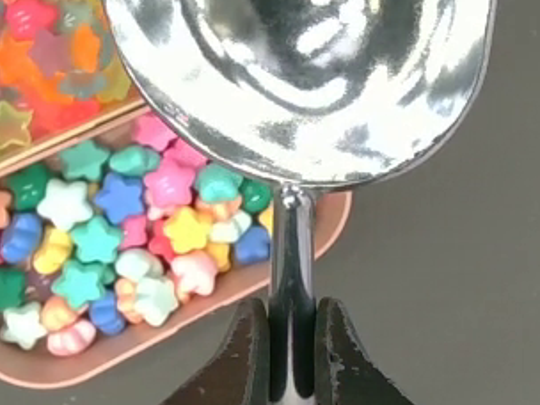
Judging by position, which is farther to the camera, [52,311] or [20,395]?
[20,395]

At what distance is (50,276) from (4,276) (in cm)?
2.0

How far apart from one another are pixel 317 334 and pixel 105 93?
227mm

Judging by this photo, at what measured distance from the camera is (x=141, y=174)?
13.23 inches

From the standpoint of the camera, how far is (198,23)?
0.329 ft

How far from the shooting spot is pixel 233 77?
10.2cm

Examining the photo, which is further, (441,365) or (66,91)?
(441,365)

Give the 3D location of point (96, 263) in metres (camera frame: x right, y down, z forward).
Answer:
(-0.081, 0.029, 0.332)

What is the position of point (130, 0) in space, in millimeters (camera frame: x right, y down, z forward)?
(-20, -28, 100)

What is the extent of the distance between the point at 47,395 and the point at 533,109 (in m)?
0.32

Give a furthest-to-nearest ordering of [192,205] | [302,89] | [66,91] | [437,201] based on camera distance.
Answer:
[437,201]
[192,205]
[66,91]
[302,89]

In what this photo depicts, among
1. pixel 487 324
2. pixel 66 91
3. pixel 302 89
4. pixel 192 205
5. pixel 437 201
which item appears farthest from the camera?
pixel 487 324

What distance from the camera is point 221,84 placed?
0.10 m

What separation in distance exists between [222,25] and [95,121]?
0.21 m

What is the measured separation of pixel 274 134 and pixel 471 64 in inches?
1.21

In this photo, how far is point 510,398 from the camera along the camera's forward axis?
0.45 m

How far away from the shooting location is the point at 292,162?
4.26 inches

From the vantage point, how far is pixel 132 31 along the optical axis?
101 mm

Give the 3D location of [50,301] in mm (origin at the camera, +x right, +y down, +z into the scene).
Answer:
(-103, 47, 335)

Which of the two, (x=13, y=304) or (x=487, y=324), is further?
(x=487, y=324)

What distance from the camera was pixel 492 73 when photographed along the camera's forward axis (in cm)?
39.8

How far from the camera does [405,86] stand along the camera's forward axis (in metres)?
0.10

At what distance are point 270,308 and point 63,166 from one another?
22.3 cm
